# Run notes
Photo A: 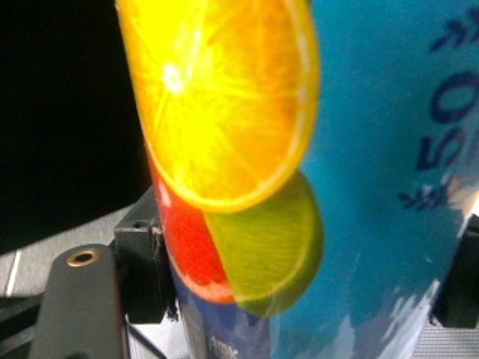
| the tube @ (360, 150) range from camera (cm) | 4.0 |
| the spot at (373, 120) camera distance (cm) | 3.8 |
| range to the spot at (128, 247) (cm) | 7.6 |
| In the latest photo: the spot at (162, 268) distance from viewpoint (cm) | 7.8 |
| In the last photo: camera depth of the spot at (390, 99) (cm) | 3.7 |
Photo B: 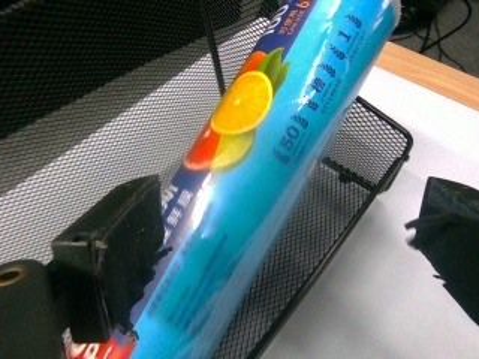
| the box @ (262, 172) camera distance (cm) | 13.5 |
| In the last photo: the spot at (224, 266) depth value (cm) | 13.3 |
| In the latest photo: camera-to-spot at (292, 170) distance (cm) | 14.0 |
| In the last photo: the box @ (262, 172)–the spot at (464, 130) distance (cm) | 23.8 |
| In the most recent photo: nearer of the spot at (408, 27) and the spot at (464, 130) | spot at (464, 130) |
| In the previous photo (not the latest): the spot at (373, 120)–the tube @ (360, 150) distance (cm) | 0.4 |
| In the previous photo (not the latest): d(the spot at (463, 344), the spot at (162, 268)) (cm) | 33.0 |
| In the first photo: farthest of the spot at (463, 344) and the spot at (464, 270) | spot at (463, 344) |
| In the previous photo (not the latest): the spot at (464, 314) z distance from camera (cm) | 7.5 |
